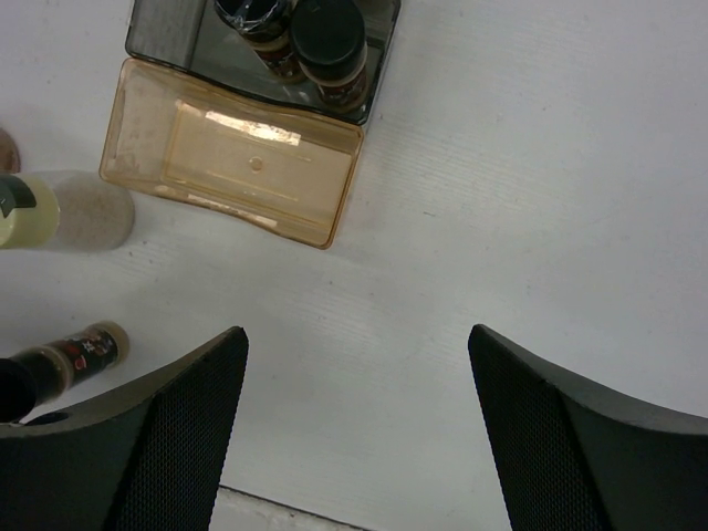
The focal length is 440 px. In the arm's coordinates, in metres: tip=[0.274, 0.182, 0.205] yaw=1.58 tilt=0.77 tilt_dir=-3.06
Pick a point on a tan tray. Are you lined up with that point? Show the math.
Tan tray: at (252, 127)
Spot straight below the gripper: (380, 269)
Offset right in the picture: about -0.098 m
Offset up in the picture: about 0.110 m
Picture right, in the arm's axes = (cos(yaw), sin(yaw)) = (cos(1.58), sin(1.58)) = (-0.009, 1.000)
Picture up, in the arm's axes = (-sin(yaw), cos(yaw)) = (-1.000, -0.009)
Move = offset right * picture right + offset up * picture up = -0.098 * (-0.009, 1.000) + 0.110 * (-1.000, -0.009) = (-0.109, -0.099) m
New position = tip + move = (0.274, 0.182) + (-0.109, -0.099) = (0.165, 0.083) m
Distance to move = sqrt((-0.109)^2 + (-0.099)^2) = 0.147 m
Lined up (within 0.02 m)? 0.147 >= 0.02, so no
